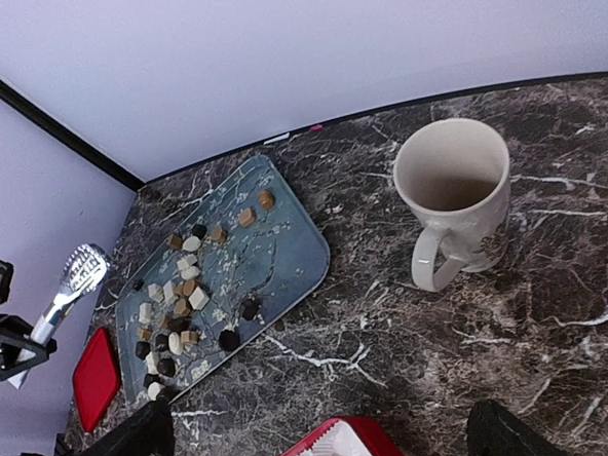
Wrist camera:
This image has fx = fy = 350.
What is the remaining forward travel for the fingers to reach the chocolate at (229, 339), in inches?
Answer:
About 11.3 inches.
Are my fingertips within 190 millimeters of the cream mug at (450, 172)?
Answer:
No.
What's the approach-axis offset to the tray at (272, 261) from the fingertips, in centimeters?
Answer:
About 36.6 centimeters.
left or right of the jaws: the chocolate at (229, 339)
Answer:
Left.
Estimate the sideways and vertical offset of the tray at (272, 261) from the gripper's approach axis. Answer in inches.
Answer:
2.6 inches left, then 5.5 inches down.
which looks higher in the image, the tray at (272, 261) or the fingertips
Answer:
The tray at (272, 261).
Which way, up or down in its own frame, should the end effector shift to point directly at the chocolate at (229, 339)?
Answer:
Down.
